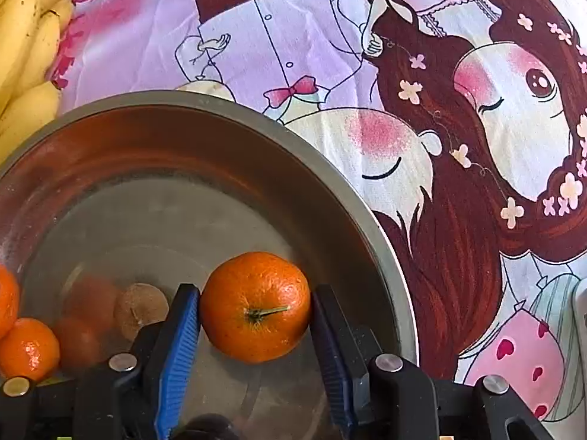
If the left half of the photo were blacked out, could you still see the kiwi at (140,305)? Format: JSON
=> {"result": "no"}
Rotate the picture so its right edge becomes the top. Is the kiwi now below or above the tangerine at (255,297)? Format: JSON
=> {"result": "below"}
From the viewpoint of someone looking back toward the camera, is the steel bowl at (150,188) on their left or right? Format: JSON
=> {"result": "right"}
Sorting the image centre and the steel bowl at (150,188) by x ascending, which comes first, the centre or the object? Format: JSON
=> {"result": "the object"}
